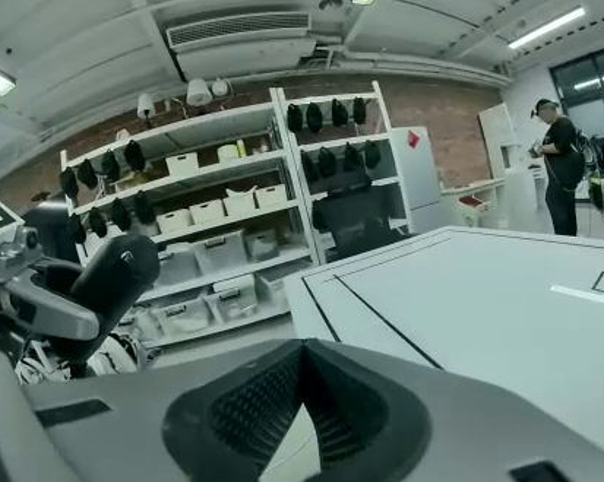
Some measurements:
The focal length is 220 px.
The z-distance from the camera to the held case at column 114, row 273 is 15 cm.
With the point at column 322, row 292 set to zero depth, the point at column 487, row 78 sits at 213 cm.
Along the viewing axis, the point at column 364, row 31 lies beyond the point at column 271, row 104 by 32 cm.
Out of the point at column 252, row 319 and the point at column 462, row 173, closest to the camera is the point at column 252, row 319.
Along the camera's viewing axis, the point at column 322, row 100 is 174 cm out.
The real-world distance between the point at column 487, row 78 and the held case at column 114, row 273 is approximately 513 cm.
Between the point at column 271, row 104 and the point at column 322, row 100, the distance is 46 cm.
